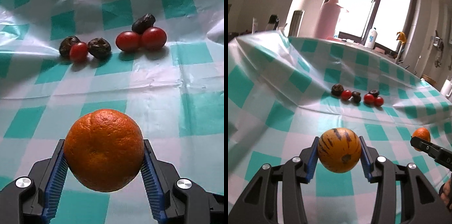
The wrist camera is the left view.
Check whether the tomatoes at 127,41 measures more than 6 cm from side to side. No
